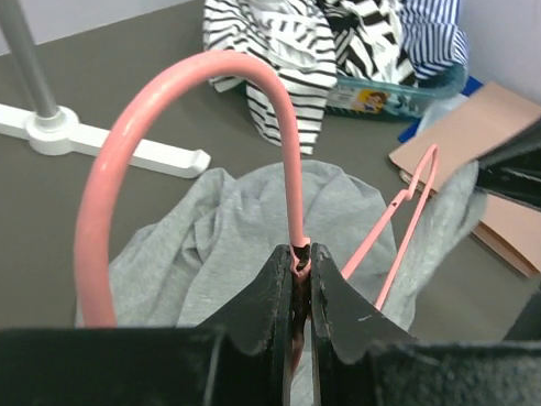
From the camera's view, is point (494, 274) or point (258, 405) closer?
point (258, 405)

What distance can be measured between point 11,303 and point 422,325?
0.410 m

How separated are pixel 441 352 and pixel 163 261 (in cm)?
40.8

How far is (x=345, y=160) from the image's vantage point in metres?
0.583

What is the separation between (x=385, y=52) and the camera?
0.600m

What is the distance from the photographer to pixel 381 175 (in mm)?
575

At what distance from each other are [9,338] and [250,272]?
400 millimetres

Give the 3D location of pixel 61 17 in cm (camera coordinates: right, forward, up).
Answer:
(-29.9, 62.7, 26.6)

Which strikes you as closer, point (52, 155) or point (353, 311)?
point (353, 311)

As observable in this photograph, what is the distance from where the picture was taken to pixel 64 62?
617 mm

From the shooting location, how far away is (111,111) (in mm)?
574

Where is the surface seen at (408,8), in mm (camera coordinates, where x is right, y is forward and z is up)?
(200, 606, 282)

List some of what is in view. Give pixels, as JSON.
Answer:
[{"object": "pink wire", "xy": [291, 155]}]

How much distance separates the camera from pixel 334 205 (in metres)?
0.490

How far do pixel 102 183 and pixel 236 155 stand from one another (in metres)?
0.496

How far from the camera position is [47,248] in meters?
0.451

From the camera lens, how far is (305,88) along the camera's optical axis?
20.74 inches

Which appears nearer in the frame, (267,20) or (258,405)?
(258,405)
